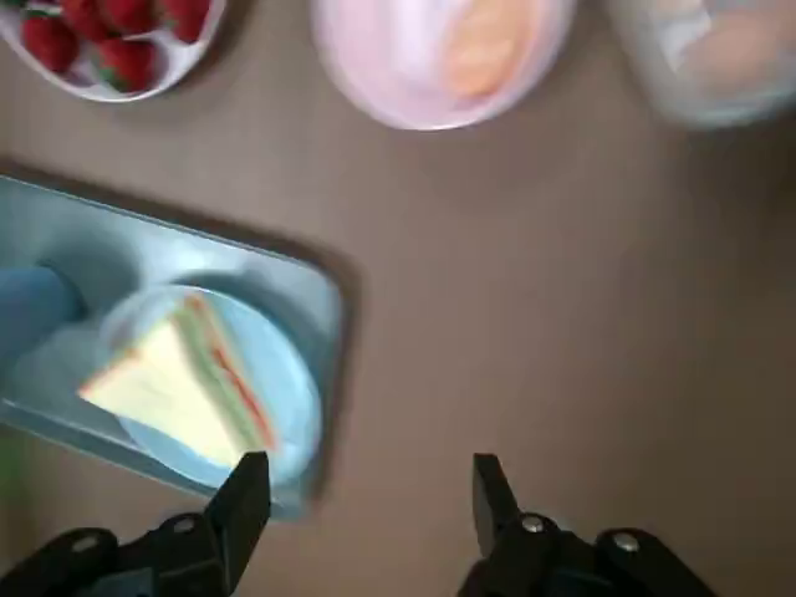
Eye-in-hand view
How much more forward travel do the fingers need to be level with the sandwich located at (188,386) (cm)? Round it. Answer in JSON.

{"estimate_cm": 17}

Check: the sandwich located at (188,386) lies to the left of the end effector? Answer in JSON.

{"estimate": true}

